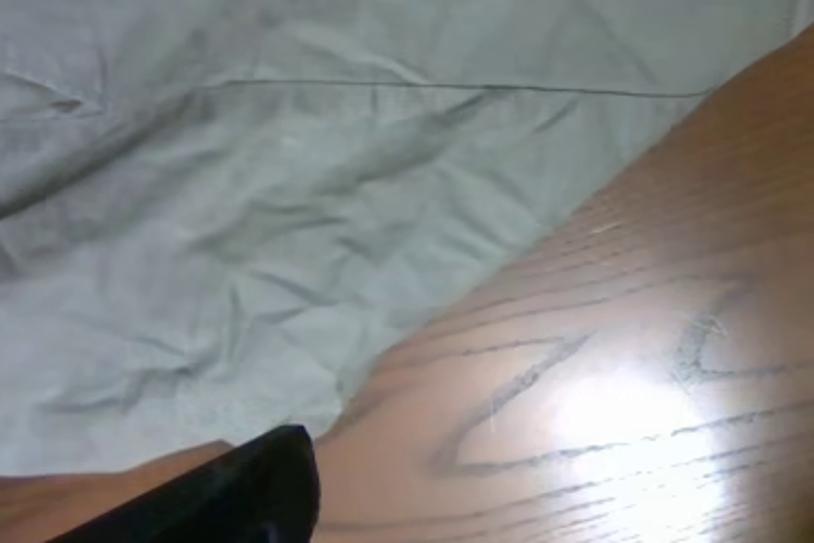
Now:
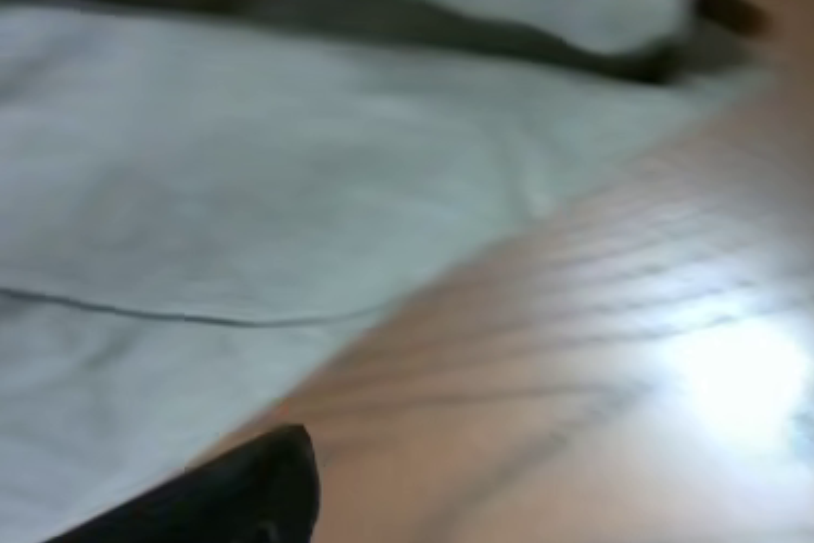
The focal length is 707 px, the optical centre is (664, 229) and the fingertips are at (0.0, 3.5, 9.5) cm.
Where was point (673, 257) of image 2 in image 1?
[599, 255]
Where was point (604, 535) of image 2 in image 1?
[557, 443]
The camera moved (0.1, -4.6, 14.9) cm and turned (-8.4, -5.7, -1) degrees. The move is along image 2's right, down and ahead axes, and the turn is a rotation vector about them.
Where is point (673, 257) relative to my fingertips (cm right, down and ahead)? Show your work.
Same point in image 1: (599, 255)
Lens distortion: small
With the camera's turn undone = (599, 255) rotated by (8.4, 5.7, 1) degrees = (670, 151)
Parallax in y = 151 - 257 = -106 px
Pixels from centre = 151 - 229 = -78 px
Depth = (focal length * move down - pixels from centre * move ahead) / parallax = (707 * (-4.6) - (-78) * 14.9) / (-106) = (-3252.2 - (-1162.2)) / (-106) = -2090 / (-106) = 19.7 cm
Right of the camera = (x - centre x) * depth / focal length = (673 - 664) * 19.7 / 707 = 0.3 cm
Down from the camera = (y - centre y) * depth / focal length = (257 - 229) * 19.7 / 707 = 0.8 cm
Offset = (right, down, depth) - fingertips = (0.3, 0.8, 19.7) - (0.0, 3.5, 9.5) = (0.3, -2.7, 10.2) cm
If I closed now, would that point be between the fingertips? no
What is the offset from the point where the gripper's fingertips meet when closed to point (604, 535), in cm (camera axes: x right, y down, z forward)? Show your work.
Same point in image 1: (557, 443)
Lens distortion: small
With the camera's turn undone = (557, 443) rotated by (8.4, 5.7, 1) degrees = (628, 331)
Parallax in y = 331 - 535 = -204 px
Pixels from centre = 331 - 229 = 102 px
Depth = (focal length * move down - pixels from centre * move ahead) / parallax = (707 * (-4.6) - 102 * 14.9) / (-204) = (-3252.2 - 1519.8) / (-204) = -4772 / (-204) = 23.4 cm
Right of the camera = (x - centre x) * depth / focal length = (604 - 664) * 23.4 / 707 = -2.0 cm
Down from the camera = (y - centre y) * depth / focal length = (535 - 229) * 23.4 / 707 = 10.1 cm
Offset = (right, down, depth) - fingertips = (-2.0, 10.1, 23.4) - (0.0, 3.5, 9.5) = (-2.0, 6.6, 13.9) cm
If I closed now, would that point be between the fingertips? no
